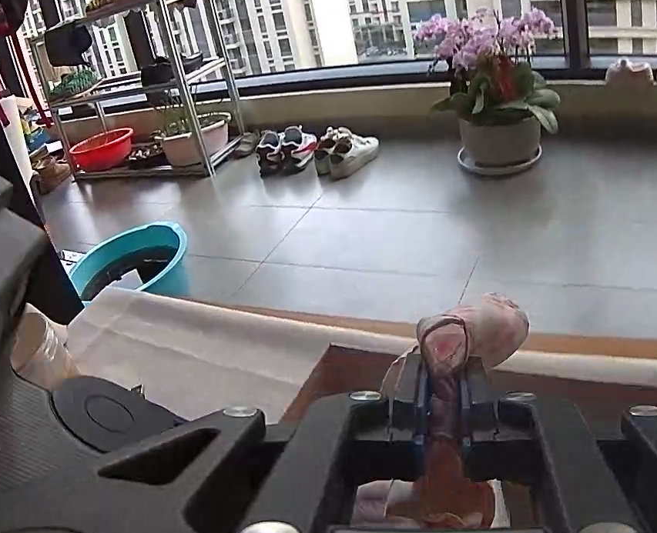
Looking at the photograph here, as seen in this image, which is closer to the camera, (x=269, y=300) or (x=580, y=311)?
(x=580, y=311)

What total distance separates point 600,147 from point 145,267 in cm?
149.0

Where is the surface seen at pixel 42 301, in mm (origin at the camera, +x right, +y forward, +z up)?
(-620, 1124, -81)

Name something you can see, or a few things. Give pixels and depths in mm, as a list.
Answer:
- shoe rack (148, 76): 2168 mm
- potted orchid (494, 84): 1596 mm

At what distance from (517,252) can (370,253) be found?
0.397m

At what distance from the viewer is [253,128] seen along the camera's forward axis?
244.4 centimetres

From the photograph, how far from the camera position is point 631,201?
142.4 centimetres

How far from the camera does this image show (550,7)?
1.742 metres

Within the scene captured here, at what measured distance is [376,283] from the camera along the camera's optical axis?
1.432 m

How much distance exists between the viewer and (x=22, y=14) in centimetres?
136.0

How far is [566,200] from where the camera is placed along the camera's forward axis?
151.3 centimetres

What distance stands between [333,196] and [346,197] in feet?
0.166

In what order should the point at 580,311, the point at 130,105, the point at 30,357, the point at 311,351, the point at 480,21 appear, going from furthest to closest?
the point at 130,105 → the point at 480,21 → the point at 580,311 → the point at 311,351 → the point at 30,357

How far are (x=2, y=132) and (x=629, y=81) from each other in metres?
1.799

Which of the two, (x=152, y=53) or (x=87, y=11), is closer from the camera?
(x=87, y=11)

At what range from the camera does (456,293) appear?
1317mm

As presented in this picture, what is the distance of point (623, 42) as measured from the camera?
1.687 meters

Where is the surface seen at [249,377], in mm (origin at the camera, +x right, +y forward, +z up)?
(-62, 436, -85)
